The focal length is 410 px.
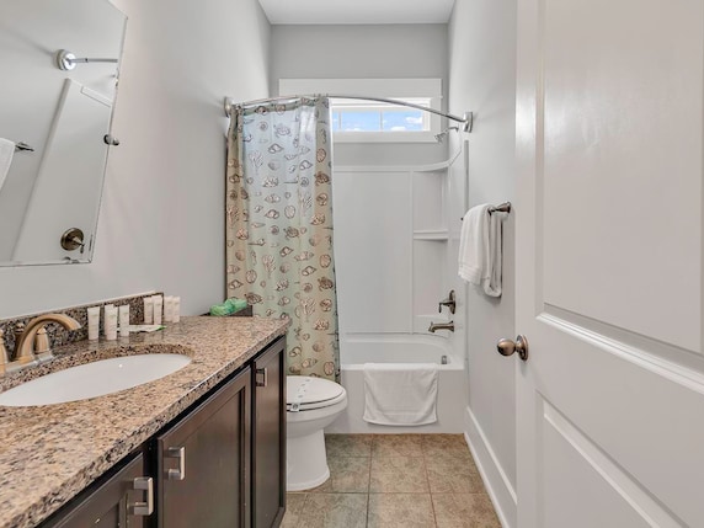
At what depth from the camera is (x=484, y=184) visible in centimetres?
212

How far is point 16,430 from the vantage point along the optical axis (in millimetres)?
624

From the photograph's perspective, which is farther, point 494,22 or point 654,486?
point 494,22

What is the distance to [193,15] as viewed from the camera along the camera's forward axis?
6.42 ft

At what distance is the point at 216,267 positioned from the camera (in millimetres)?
2217

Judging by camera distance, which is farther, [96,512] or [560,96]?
[560,96]

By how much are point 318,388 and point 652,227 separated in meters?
1.82

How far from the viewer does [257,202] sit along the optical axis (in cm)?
234

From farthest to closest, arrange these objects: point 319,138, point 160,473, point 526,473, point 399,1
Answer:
point 399,1, point 319,138, point 526,473, point 160,473

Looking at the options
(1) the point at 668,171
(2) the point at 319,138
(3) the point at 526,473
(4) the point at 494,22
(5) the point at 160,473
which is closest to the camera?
(1) the point at 668,171

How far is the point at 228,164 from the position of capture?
232 cm

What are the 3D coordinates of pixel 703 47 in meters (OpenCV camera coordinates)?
(0.42, -0.26, 0.47)

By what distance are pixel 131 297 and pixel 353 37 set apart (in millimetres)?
2785

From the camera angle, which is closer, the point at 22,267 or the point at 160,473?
the point at 160,473

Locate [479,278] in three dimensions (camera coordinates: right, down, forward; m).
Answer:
(0.60, 0.07, 1.91)

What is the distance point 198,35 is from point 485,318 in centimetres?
200

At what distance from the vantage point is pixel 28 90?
1.09 m

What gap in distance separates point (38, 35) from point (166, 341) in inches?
35.0

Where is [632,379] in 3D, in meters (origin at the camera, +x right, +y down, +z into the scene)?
(0.41, 0.17, 0.59)

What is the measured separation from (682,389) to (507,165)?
1340mm

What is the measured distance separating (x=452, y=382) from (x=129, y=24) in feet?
7.76

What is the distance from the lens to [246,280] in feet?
7.62

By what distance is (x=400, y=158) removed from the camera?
11.2 ft
